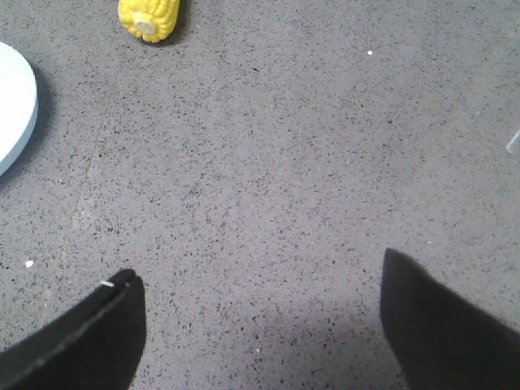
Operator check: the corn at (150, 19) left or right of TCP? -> Left.
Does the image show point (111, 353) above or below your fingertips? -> Below.
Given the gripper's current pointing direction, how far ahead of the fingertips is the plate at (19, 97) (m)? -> Approximately 0.244 m.
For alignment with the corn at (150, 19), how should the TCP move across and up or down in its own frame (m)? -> Left by 0.098 m, up by 0.083 m.
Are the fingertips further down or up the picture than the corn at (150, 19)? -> Down.
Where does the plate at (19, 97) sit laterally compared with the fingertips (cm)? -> Left by 20.5 cm.
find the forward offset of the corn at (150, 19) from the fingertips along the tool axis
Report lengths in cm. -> Approximately 28.1 cm.
